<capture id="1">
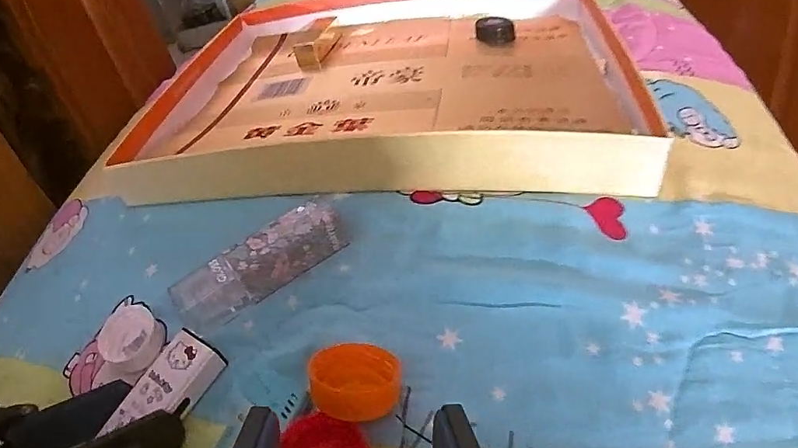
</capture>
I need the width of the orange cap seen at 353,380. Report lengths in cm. 3.0 cm.
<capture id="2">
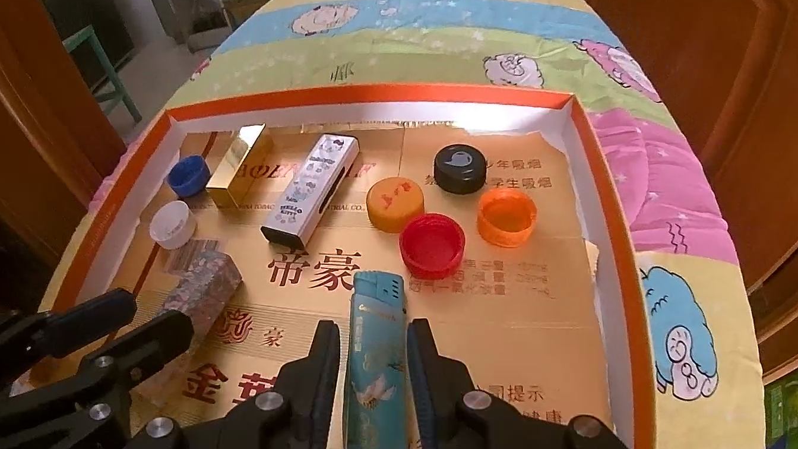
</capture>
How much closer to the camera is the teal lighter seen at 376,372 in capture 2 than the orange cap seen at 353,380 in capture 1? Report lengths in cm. 2.7 cm.
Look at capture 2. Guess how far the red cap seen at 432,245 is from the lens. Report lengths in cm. 17.0 cm.
